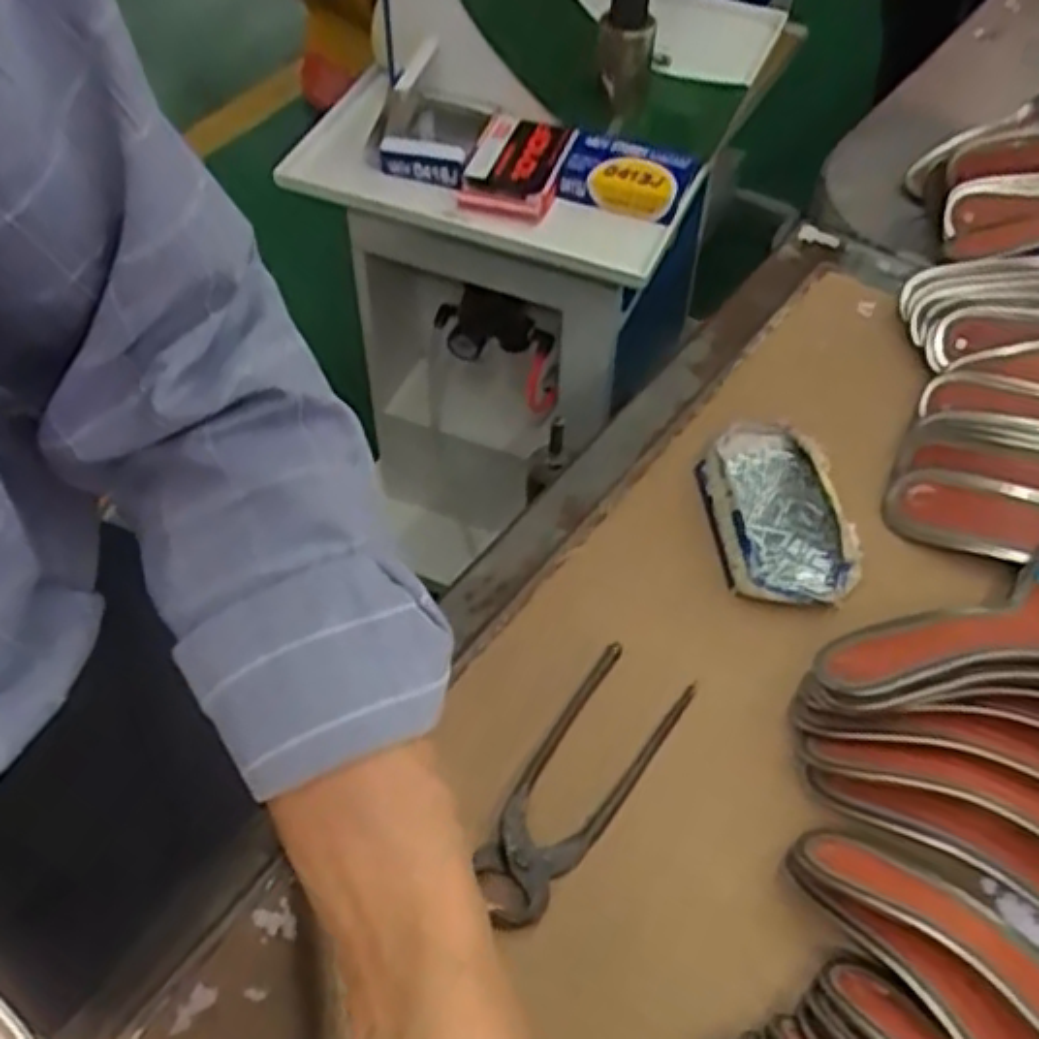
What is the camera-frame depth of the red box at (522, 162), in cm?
105.2
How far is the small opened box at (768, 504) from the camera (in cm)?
67.5
